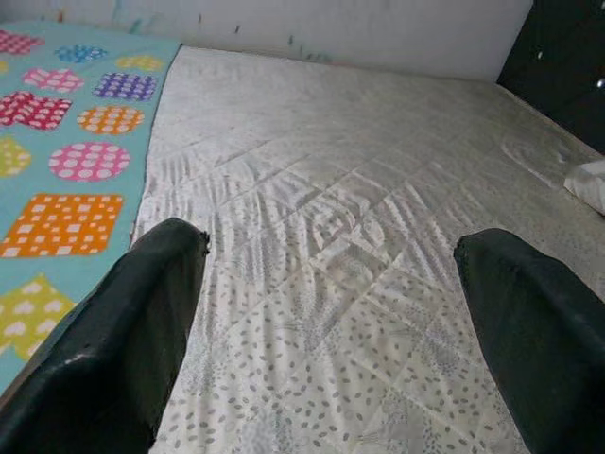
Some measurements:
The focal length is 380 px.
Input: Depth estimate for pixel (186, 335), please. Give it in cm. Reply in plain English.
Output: Approximately 8.9 cm.
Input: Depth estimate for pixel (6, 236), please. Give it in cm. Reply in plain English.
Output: Approximately 52.3 cm.
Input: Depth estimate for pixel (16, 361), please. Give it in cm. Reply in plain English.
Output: Approximately 39.7 cm.
